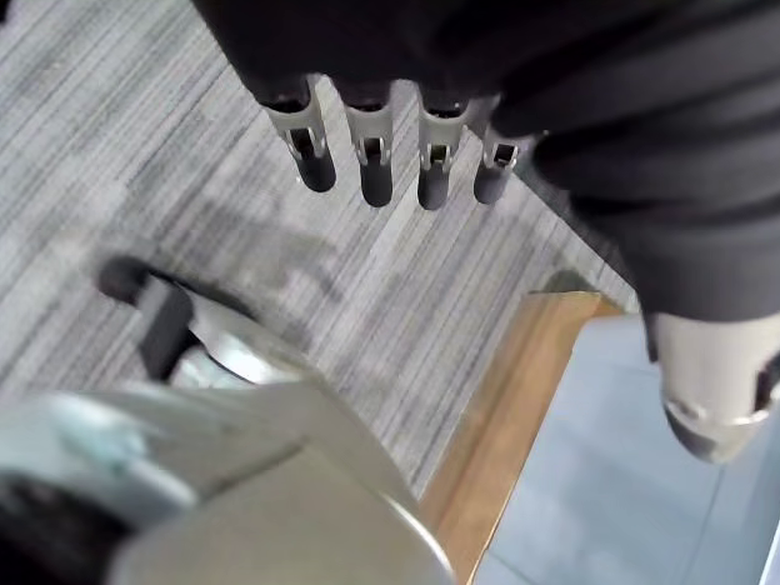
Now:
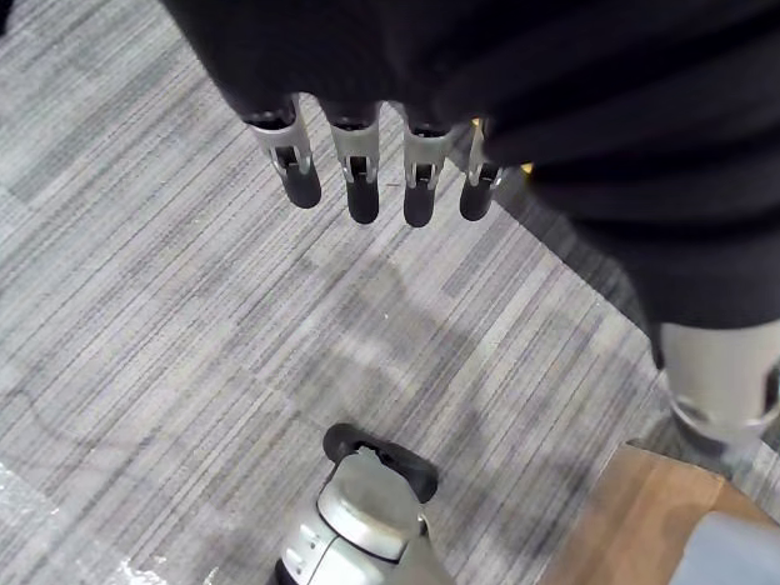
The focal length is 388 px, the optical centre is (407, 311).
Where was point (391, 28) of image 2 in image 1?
on the gripper
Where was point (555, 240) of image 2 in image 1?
hidden
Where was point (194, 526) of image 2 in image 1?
hidden
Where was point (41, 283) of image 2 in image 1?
out of view
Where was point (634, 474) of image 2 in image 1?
[534, 311]
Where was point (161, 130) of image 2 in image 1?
out of view
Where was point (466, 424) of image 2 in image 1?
[397, 284]
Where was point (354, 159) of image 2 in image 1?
on the gripper
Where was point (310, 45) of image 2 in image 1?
on the gripper
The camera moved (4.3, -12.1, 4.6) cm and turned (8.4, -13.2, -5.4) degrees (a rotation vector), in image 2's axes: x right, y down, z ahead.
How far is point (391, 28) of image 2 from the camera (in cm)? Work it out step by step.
In image 1: it moves with the camera, so can't triangulate
Depth ≈ 6.0 cm
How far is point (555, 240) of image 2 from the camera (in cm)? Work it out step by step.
In image 1: hidden, so can't triangulate
Depth ≈ 66.7 cm
